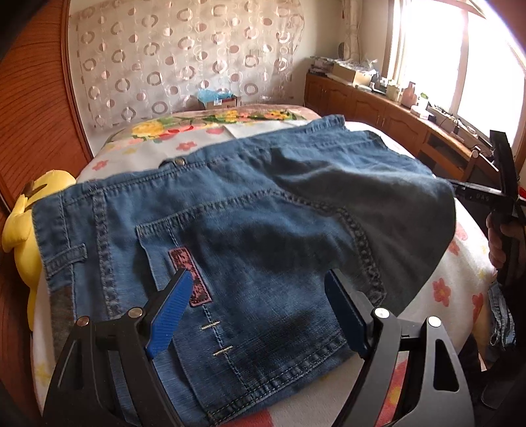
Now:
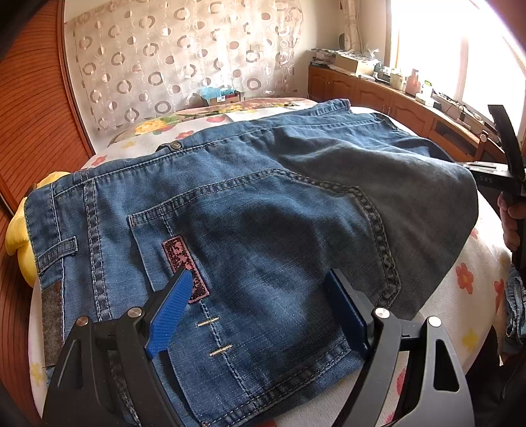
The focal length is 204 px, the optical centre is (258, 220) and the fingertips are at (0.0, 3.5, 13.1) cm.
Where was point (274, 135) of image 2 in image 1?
[271, 155]
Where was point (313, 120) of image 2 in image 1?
[308, 139]
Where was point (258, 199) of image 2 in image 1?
[256, 218]
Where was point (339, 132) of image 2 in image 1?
[332, 151]
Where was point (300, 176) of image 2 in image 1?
[293, 196]
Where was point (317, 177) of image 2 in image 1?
[308, 197]
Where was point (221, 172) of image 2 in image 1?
[223, 190]
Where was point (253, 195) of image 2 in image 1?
[252, 214]
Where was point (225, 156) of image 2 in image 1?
[225, 174]
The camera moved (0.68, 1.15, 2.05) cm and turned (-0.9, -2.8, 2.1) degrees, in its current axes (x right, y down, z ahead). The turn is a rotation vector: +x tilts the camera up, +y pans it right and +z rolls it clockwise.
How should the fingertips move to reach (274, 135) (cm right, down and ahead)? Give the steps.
Same point in image 1: (271, 155)
Lens distortion: too large to triangulate
Estimated depth ~ 20.0 cm
Right of the camera ~ 1.8 cm
Down from the camera ~ -8.9 cm
Offset = (right, down, depth) - fingertips = (1.8, -8.9, 20.0) - (0.0, 3.5, 13.1) = (1.8, -12.4, 6.9) cm
Between the fingers? no
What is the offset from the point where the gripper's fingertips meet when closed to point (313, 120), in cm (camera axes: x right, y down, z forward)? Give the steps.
Same point in image 1: (308, 139)
Lens distortion: too large to triangulate
Estimated depth ~ 25.0 cm
Right of the camera ~ 7.7 cm
Down from the camera ~ -13.8 cm
Offset = (right, down, depth) - fingertips = (7.7, -13.8, 25.0) - (0.0, 3.5, 13.1) = (7.7, -17.3, 11.9) cm
Between the fingers? no
